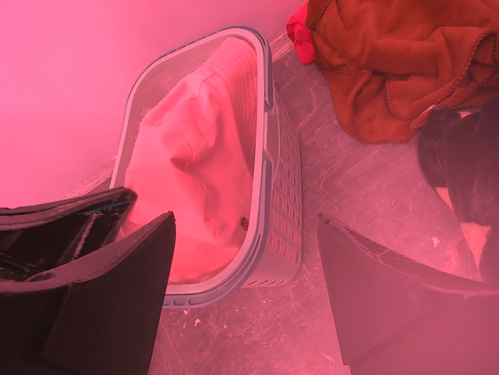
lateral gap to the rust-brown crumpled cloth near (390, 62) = right: 174 mm
